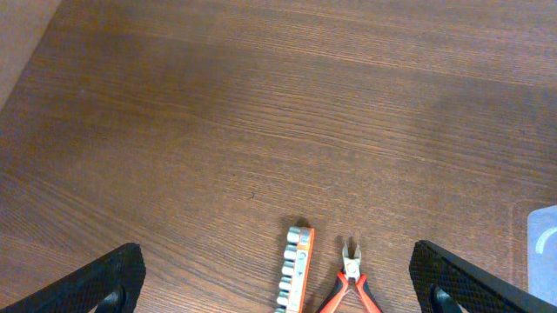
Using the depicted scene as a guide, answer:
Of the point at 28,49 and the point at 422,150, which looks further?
the point at 28,49

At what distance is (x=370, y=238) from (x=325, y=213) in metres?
0.047

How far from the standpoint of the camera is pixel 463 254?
248 millimetres

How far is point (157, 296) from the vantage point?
0.273 metres

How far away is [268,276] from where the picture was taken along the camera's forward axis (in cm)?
26.5

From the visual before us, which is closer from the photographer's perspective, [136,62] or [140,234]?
[140,234]

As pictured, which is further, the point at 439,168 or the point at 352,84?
the point at 352,84

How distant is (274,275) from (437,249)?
20.7cm

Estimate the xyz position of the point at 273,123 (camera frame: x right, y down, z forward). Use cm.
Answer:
(-0.8, -3.6, 31.3)

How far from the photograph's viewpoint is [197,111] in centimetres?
33.1

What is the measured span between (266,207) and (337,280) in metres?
0.094

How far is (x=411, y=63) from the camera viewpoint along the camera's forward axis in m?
0.312

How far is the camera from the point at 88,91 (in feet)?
1.192

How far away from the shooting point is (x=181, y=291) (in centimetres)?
27.2

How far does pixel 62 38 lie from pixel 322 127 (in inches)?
15.53

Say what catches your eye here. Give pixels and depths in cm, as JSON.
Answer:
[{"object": "cutters", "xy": [352, 269], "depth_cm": 25.0}]

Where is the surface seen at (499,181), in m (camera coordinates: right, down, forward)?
(0.205, 0.023, 0.262)

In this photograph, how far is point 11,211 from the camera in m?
0.324
